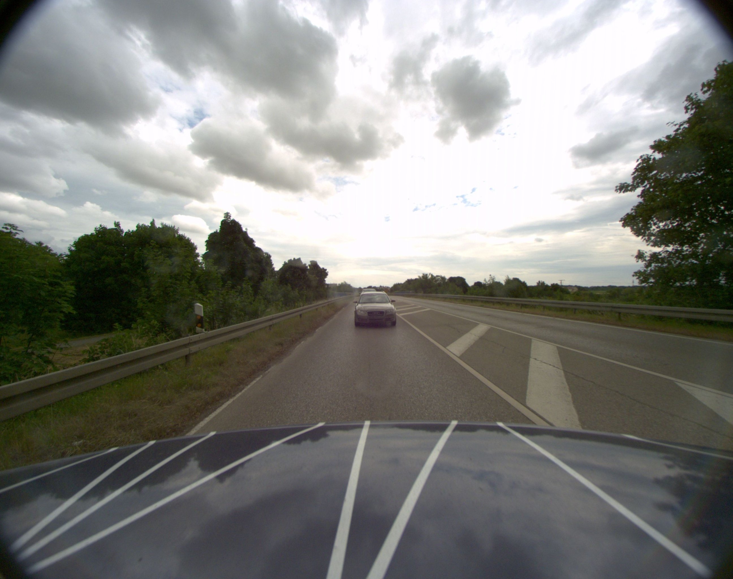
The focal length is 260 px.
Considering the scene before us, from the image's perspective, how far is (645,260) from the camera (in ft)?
36.5

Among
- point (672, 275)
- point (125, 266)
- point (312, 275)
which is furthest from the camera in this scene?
point (312, 275)

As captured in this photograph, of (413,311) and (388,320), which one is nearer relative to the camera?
(388,320)

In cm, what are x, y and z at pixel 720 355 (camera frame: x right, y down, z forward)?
(766, 138, 559)

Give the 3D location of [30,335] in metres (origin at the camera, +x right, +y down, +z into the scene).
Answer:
(-5.25, 0.67, 4.01)

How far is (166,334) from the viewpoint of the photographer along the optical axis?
24.3ft

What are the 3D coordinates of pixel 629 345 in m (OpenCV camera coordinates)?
(6.84, 1.38, 6.72)

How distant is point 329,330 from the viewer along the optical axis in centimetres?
1092

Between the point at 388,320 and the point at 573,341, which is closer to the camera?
the point at 573,341

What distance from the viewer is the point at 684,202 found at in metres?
7.72

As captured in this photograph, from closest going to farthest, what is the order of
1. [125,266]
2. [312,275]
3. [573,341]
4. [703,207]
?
[573,341] → [703,207] → [125,266] → [312,275]

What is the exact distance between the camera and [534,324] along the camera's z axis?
10390 mm

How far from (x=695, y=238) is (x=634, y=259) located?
233cm

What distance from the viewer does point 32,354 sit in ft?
12.4

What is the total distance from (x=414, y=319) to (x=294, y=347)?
7.75 meters

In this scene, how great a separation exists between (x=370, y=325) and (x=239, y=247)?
40.8 ft

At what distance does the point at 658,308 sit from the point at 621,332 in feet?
11.1

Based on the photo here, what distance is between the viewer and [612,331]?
8622mm

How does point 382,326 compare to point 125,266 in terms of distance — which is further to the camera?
point 125,266

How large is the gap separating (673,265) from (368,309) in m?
12.8

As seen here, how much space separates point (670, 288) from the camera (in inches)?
426

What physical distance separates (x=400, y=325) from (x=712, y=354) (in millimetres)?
8414

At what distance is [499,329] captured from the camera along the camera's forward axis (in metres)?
9.64
